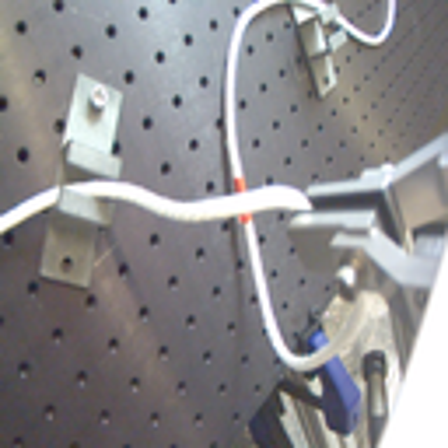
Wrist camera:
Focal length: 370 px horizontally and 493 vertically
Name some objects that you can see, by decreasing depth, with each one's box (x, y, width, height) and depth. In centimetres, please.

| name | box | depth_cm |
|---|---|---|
| metal bracket | [294, 4, 52, 94] | 31.2 |
| blue plastic part | [308, 329, 52, 105] | 28.8 |
| metal bracket | [42, 74, 80, 213] | 19.1 |

